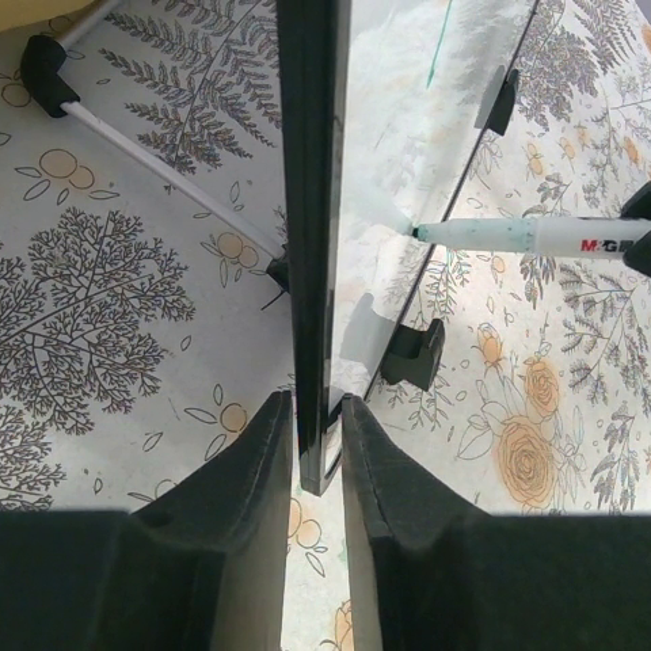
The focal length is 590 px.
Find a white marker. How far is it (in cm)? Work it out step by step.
Position in the image: (554, 236)
Opposite edges: (414, 229), (637, 239)
Span in the image = sqrt((637 - 414)**2 + (239 - 229)**2) = 223 px
Physical span ~ 5.5 cm
Distance = focal length * physical span / span in the image = 590 * 5.5 / 223 = 14.6 cm
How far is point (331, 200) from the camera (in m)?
0.074
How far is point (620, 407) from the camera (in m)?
0.324
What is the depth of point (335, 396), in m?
0.134
